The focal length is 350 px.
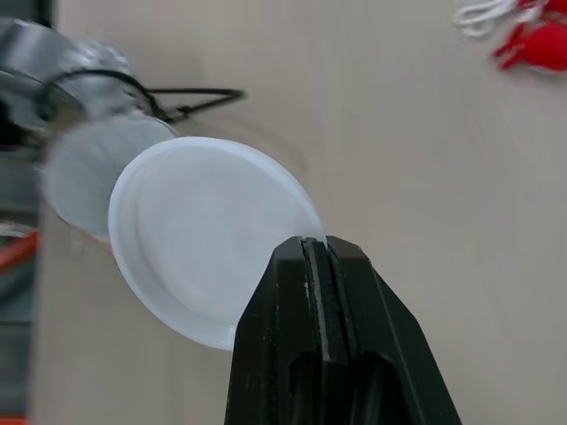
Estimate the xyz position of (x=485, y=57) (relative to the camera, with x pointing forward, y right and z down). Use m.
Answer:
(0.396, 0.232, -0.180)

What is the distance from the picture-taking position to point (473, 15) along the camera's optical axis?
0.421 m

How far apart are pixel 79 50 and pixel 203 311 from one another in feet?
0.909

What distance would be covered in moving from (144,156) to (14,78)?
265 millimetres

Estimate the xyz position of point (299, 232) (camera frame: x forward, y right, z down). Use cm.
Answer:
(10.3, 0.4, 0.6)

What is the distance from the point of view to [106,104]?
284 millimetres

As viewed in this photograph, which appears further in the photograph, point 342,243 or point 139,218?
point 139,218

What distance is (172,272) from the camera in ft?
0.415

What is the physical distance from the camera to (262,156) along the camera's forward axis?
0.337ft

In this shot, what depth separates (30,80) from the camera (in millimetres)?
283

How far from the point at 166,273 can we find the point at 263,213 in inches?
1.78

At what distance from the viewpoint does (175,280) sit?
12.7 centimetres

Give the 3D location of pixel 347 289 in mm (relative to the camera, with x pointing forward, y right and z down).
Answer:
(67, 12, 15)

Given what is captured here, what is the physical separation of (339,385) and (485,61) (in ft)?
1.478

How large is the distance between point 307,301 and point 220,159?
5.9 cm

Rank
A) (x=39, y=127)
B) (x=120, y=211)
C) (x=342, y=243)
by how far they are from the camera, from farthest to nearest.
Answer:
1. (x=39, y=127)
2. (x=120, y=211)
3. (x=342, y=243)

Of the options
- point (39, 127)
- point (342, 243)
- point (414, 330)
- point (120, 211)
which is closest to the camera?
point (414, 330)

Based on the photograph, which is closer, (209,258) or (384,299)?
(384,299)

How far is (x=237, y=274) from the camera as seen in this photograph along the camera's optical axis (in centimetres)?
12.3

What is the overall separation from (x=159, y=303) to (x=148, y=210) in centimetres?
3.4

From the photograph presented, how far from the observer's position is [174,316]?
0.408 feet

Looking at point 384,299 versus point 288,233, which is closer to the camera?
point 384,299

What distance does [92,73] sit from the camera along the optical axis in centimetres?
27.3
